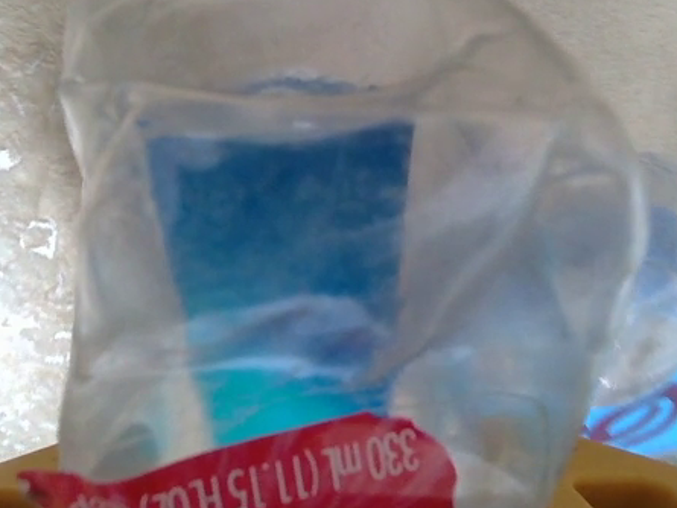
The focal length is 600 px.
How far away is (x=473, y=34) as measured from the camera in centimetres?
12.5

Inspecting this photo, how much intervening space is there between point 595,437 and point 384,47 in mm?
91

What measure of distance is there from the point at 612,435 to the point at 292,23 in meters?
0.106

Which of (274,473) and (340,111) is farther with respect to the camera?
(340,111)

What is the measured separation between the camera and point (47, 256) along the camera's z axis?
0.115 metres

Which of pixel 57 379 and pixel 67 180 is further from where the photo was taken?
pixel 57 379

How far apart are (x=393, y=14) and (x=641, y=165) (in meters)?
0.079

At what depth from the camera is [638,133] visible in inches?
6.29

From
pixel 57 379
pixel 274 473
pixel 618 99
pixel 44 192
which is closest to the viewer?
pixel 274 473

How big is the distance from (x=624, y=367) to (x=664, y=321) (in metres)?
0.013

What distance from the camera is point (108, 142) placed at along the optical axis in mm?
102

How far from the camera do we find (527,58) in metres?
0.133

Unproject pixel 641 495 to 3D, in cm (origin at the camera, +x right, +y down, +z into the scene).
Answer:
(3.6, 2.9, 7.3)

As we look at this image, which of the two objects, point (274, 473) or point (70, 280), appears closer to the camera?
point (274, 473)

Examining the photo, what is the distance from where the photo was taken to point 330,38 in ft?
0.370

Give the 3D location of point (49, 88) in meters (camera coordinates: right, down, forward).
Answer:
(-0.050, -0.029, 0.099)

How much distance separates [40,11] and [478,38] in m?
0.086

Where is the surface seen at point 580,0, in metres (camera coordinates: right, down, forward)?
(0.053, -0.056, 0.131)

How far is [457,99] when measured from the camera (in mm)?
126

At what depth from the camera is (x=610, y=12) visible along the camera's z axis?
0.445ft

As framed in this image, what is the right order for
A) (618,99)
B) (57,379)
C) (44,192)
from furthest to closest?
(618,99), (57,379), (44,192)

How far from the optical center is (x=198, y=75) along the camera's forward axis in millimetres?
106
